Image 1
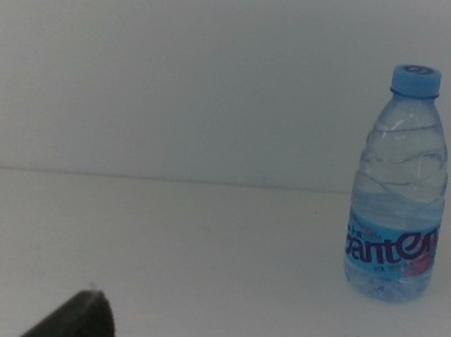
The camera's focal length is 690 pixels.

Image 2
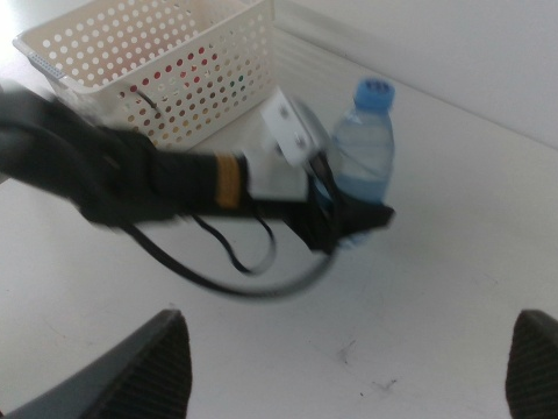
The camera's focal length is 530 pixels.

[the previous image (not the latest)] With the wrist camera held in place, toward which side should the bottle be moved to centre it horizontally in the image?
Left.
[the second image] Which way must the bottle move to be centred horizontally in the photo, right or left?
Left.
